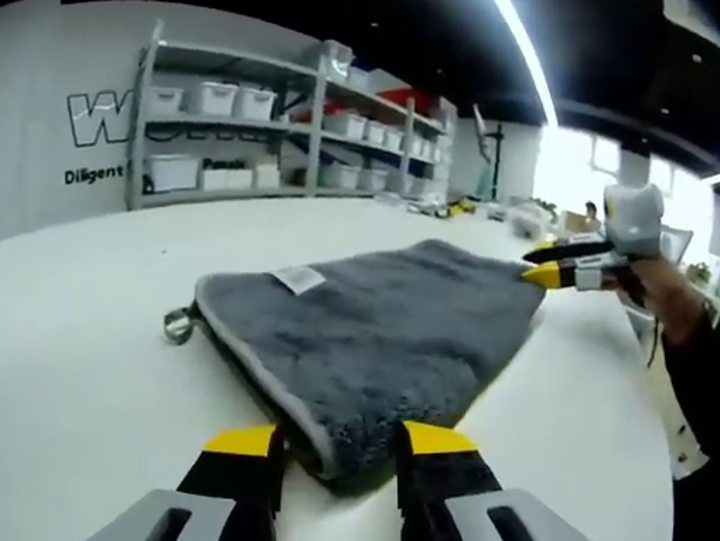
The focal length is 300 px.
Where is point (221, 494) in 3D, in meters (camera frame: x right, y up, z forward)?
(-0.036, -0.059, 0.057)

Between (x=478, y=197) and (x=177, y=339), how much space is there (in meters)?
2.16

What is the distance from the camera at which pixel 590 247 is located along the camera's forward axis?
0.926 ft

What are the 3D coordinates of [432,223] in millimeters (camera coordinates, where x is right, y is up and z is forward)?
(230, 152, 931)

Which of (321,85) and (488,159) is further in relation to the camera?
(321,85)

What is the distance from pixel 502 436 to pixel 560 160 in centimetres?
608.5

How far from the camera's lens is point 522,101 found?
13.147 feet

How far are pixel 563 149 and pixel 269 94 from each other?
5.20m

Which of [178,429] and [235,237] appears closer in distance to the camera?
[178,429]

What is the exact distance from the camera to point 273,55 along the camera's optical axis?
2.44m

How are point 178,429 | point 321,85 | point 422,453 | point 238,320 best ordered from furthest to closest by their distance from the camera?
point 321,85
point 238,320
point 178,429
point 422,453

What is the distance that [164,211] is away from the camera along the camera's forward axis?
718 mm

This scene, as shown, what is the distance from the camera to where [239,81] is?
2253mm

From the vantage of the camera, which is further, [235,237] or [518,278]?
[235,237]

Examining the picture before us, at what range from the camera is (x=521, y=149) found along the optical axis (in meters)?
4.88

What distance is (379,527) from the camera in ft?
0.28

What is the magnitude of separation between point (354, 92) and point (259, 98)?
119.8 centimetres

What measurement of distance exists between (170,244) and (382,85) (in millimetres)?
4410

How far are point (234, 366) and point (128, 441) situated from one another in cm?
8.5

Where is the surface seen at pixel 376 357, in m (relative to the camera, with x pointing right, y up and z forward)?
(0.009, -0.046, 0.155)

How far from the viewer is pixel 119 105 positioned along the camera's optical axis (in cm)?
152.9

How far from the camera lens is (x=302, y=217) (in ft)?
2.42

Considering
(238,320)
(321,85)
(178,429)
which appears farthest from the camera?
(321,85)
